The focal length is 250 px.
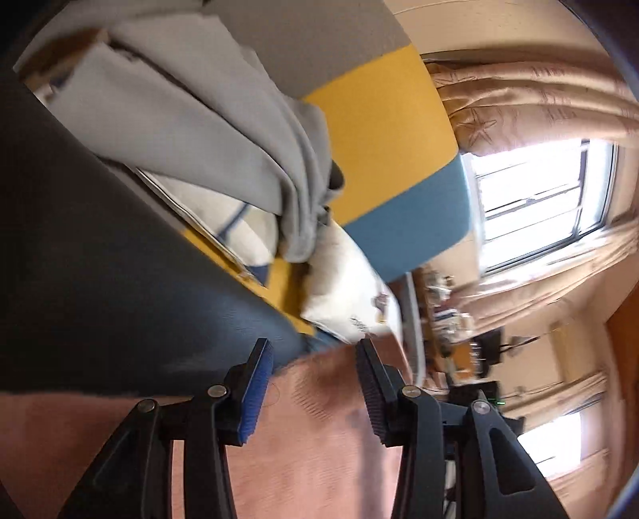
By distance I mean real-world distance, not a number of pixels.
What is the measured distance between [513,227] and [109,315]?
175.0 centimetres

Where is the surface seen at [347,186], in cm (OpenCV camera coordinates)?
(8.9, -24.4, 63.9)

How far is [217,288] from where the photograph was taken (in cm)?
15.7

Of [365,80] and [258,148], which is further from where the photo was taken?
[365,80]

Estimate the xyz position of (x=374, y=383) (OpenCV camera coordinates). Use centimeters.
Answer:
(2.3, 4.2, 8.7)

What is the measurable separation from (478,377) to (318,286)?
100.63 inches

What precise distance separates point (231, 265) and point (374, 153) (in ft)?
1.508

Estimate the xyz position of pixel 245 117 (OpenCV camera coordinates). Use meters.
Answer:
(-0.104, -0.236, 0.301)

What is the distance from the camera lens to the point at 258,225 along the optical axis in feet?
1.275

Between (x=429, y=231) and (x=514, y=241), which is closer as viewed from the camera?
(x=429, y=231)

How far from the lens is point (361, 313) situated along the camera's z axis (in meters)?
0.603

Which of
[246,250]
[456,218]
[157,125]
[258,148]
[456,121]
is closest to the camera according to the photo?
[157,125]

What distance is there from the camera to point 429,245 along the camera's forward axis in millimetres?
859

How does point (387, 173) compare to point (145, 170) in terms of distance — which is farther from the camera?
point (387, 173)

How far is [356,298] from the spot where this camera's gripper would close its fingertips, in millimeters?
476

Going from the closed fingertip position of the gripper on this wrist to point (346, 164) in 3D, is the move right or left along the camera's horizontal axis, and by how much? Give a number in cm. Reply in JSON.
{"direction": "right", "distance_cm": 8.2}

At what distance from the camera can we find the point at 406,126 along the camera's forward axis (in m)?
0.528

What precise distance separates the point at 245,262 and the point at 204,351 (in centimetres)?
27.1

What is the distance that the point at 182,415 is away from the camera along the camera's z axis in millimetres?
66

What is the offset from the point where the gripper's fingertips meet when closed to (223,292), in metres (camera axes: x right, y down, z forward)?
(-0.063, -0.023, 0.031)

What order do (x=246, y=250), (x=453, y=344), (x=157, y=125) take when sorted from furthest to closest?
(x=453, y=344), (x=246, y=250), (x=157, y=125)

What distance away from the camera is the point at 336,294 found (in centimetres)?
54.3

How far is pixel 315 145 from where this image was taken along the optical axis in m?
0.456

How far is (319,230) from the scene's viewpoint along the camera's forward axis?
2.027 feet

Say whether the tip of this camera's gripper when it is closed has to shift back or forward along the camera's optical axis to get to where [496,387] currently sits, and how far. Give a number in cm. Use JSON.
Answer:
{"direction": "forward", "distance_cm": 8.9}

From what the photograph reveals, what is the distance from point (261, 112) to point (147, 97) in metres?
0.188

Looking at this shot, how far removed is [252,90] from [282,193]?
19.4 centimetres
